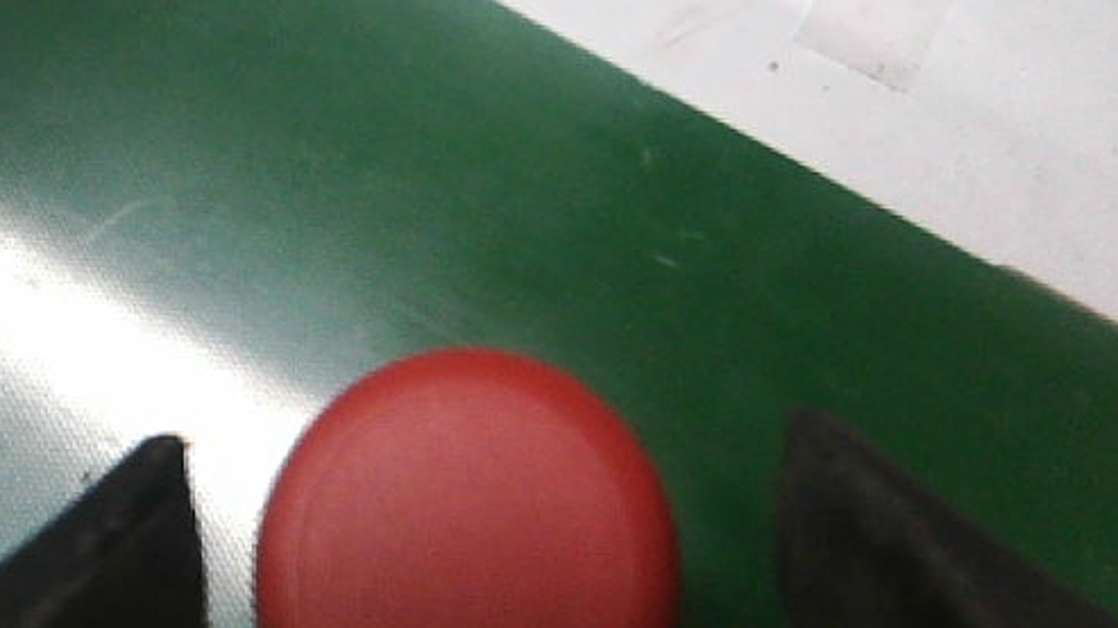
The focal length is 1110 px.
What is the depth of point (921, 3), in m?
0.285
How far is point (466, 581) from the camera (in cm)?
10.1
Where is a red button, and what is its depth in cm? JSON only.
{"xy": [468, 592], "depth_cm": 10.0}
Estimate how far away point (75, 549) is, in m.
0.089
